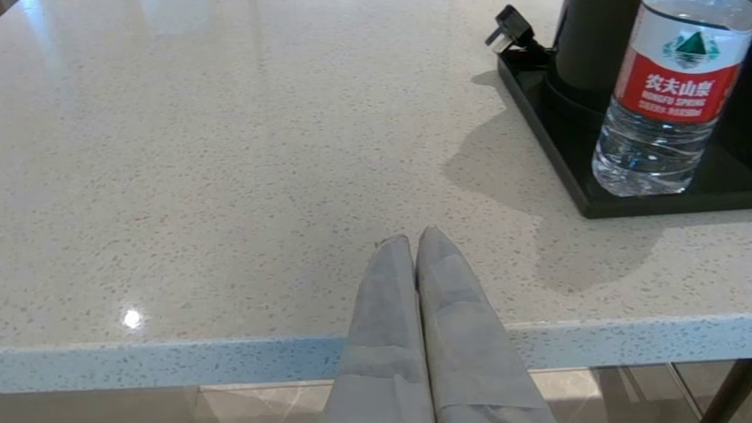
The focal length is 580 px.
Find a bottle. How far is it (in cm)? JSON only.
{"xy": [705, 0], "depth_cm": 28.2}
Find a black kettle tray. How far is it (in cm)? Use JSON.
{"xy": [733, 187], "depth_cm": 37.9}
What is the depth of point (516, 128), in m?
0.43
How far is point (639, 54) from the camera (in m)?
0.31
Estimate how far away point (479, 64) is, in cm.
50.4
